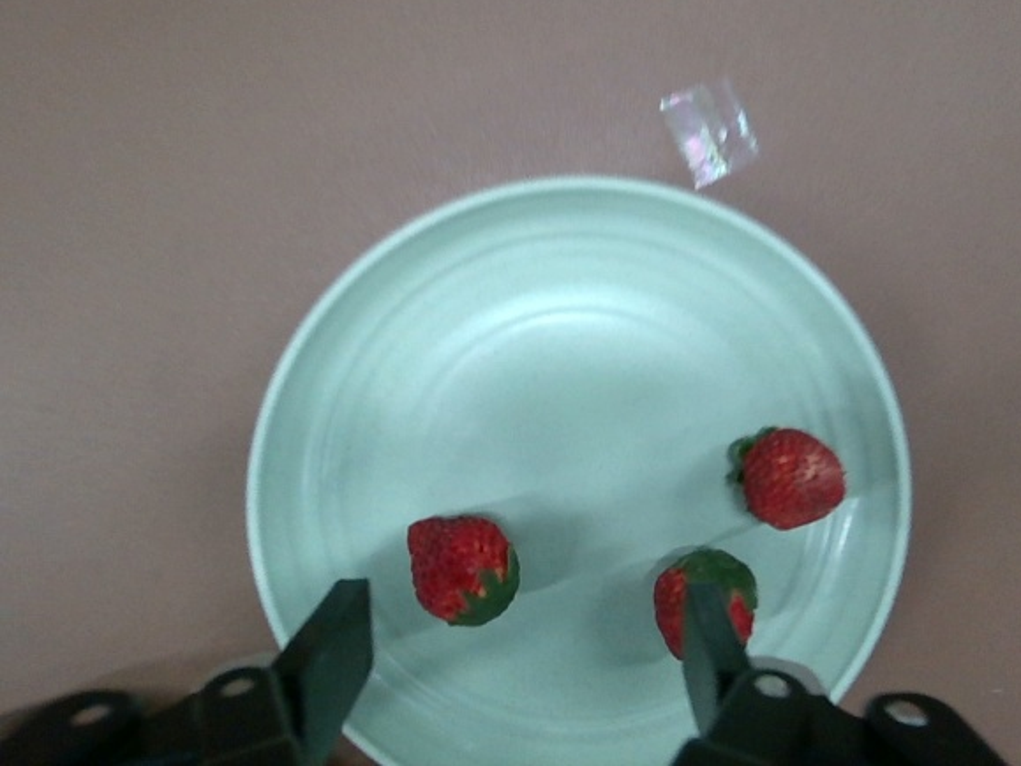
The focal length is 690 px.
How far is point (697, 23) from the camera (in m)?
0.22
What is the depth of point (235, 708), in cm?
10.4
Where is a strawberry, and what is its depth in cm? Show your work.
Position in the image: (464, 562)
Endpoints: (461, 516), (467, 625)
Apparent size = sqrt((467 - 461)^2 + (625 - 516)^2) = 109 px
Real size: about 3.3 cm
Depth = focal length * real size / apparent size = 690 * 3.3 / 109 = 20.9 cm
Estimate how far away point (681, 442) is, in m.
0.23
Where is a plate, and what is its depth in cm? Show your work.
Position in the image: (547, 359)
Endpoints: (249, 471), (907, 471)
Apparent size = 907 - 249 = 658 px
Real size: about 19.6 cm
Depth = focal length * real size / apparent size = 690 * 19.6 / 658 = 20.6 cm
